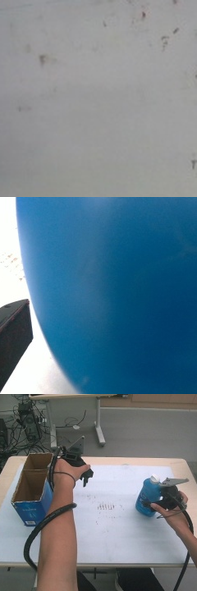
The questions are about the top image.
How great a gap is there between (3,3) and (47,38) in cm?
4.2

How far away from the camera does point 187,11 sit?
0.248 metres

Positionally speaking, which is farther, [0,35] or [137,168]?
[137,168]

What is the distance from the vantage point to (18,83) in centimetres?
24.4

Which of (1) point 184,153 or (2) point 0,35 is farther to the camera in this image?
(1) point 184,153

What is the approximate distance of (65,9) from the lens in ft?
0.787

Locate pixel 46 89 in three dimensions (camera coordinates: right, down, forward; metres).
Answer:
(-0.041, -0.007, 0.247)

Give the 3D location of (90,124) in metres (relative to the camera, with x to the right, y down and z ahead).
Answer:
(-0.007, 0.020, 0.254)

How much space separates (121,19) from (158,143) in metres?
0.099

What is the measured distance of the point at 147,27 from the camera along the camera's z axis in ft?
0.811

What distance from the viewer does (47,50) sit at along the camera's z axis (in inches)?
9.56

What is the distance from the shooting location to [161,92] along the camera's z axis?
0.255 metres

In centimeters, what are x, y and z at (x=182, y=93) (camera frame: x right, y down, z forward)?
(6.2, -0.3, 25.7)

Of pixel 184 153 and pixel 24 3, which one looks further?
pixel 184 153

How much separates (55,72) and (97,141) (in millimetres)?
64

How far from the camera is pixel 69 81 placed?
0.248 meters

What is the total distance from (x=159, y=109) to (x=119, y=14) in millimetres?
78

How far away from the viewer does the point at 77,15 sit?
9.49 inches

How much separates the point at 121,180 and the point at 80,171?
34mm

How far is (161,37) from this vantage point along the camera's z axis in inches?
9.80

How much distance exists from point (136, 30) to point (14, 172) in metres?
0.147
